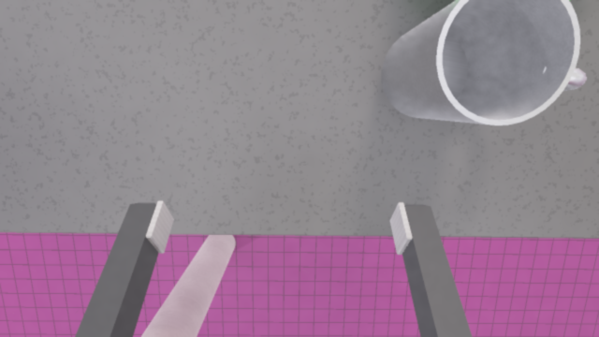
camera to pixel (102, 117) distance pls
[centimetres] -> around 28 cm
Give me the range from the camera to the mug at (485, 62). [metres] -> around 0.24 m
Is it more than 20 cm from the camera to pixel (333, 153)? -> yes
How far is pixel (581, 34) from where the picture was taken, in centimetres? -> around 27 cm
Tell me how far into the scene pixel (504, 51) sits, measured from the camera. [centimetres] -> around 22 cm
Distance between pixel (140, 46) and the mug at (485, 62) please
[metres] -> around 0.28 m
